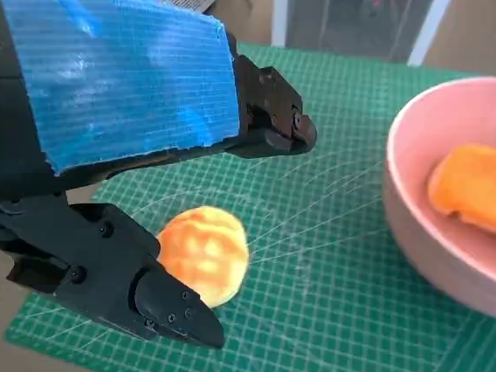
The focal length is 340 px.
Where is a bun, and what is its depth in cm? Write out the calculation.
Location: (203, 253)
Endpoints: (172, 219), (243, 279)
Apparent span = √((243 - 172)² + (279 - 219)²) = 93 px
True span ≈ 7.1 cm
Distance from the camera = focal length · true span / apparent span = 340 · 7.1 / 93 = 26.0 cm
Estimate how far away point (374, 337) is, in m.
0.25
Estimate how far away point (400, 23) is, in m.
1.35
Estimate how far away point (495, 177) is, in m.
0.25
